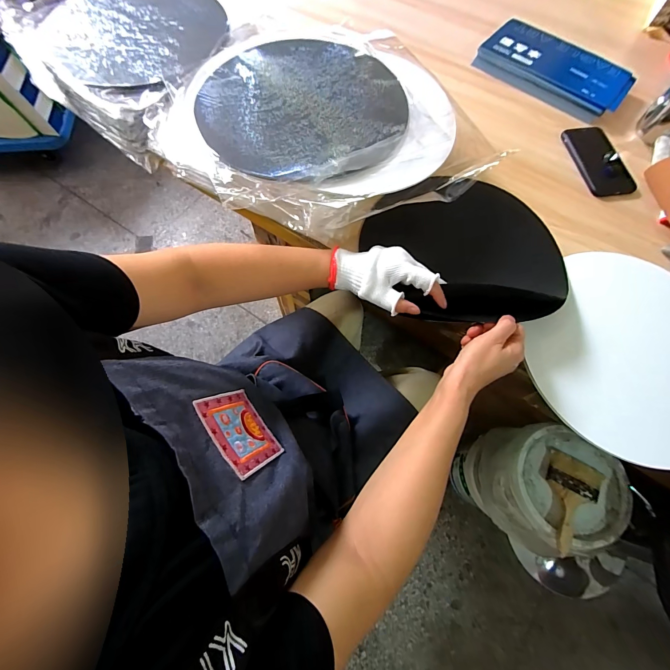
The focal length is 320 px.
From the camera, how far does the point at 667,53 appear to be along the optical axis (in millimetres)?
677

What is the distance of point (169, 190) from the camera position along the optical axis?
5.080ft

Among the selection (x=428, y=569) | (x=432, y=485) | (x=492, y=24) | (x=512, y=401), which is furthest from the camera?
(x=428, y=569)

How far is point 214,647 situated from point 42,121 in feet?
6.304

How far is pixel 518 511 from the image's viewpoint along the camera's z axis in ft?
2.337

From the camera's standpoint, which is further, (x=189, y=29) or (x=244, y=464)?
(x=189, y=29)

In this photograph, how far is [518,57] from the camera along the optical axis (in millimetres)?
622

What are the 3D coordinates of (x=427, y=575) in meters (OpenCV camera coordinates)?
(0.293, 0.762, 1.023)

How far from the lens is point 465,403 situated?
0.352m

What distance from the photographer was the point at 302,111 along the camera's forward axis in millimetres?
463

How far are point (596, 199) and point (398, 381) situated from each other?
456 mm

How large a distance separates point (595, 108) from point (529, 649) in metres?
1.421

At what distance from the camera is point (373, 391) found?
0.609m

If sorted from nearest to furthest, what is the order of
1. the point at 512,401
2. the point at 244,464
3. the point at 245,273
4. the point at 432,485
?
the point at 244,464 < the point at 432,485 < the point at 245,273 < the point at 512,401

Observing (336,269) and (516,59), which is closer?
(336,269)

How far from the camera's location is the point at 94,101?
0.478 meters

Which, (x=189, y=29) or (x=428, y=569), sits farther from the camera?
(x=428, y=569)

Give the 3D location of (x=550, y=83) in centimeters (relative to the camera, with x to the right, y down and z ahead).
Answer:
(40.7, -47.5, 60.9)

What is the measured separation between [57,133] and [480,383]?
190.9 centimetres

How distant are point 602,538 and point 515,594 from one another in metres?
0.507

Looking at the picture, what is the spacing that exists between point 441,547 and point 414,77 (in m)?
1.248

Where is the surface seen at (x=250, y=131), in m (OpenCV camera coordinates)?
(-0.116, -0.281, 0.445)

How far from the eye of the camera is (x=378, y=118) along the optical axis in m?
0.453
